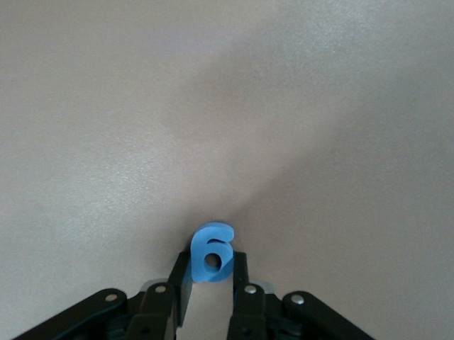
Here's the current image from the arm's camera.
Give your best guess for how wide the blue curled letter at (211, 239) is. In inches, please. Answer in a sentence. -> The blue curled letter at (211, 239) measures 1 in across.
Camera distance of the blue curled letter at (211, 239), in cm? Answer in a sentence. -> In camera coordinates, the blue curled letter at (211, 239) has a depth of 15 cm.
